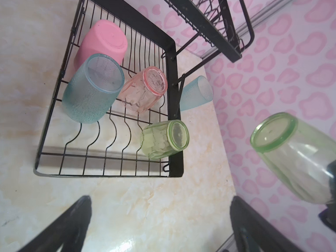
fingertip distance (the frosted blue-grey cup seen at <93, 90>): 16.5 centimeters
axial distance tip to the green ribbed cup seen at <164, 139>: 19.1 centimeters
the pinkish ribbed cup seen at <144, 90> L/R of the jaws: left
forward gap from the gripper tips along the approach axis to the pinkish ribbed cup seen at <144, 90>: 23.4 centimeters
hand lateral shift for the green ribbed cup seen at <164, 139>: 1.5 centimeters right
